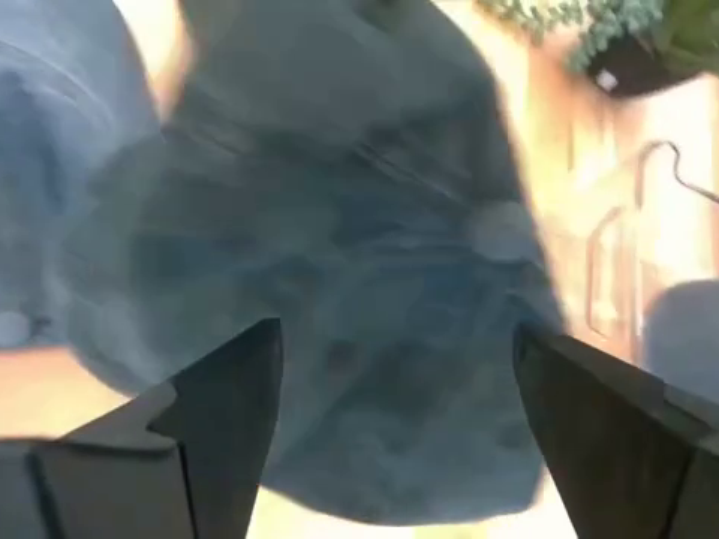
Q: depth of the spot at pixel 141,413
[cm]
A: 6.5
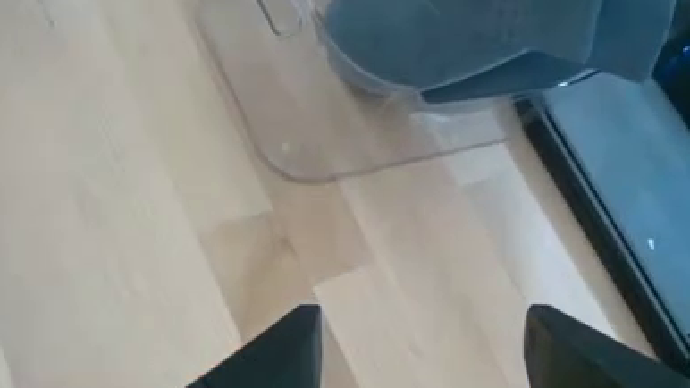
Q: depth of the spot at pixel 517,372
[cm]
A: 34.7
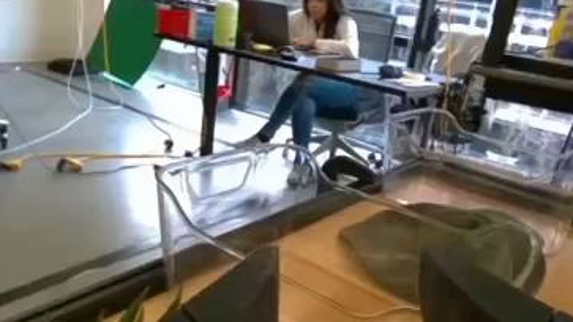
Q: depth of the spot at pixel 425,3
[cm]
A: 340.4
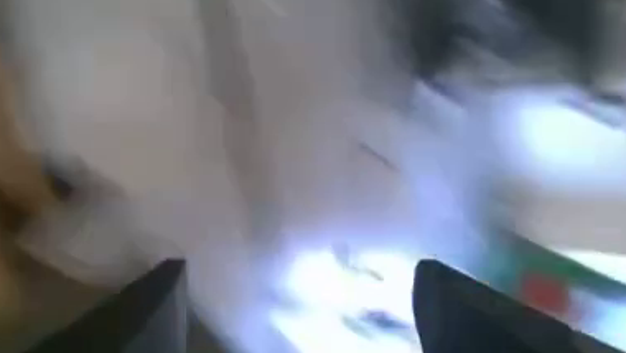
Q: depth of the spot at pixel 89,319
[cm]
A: 7.6
